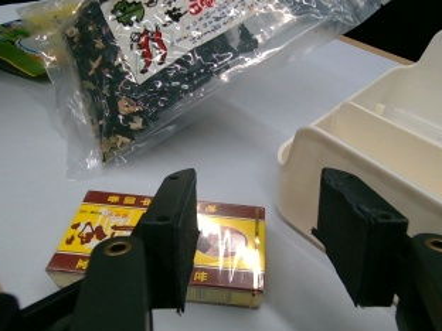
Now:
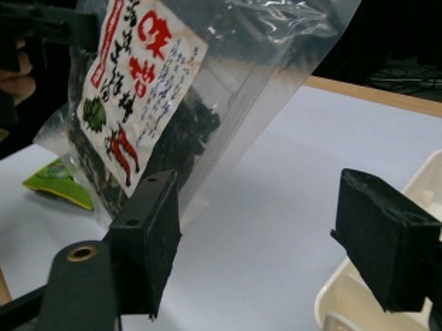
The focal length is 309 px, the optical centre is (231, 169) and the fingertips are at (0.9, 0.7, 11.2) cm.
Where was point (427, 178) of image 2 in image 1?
[381, 92]
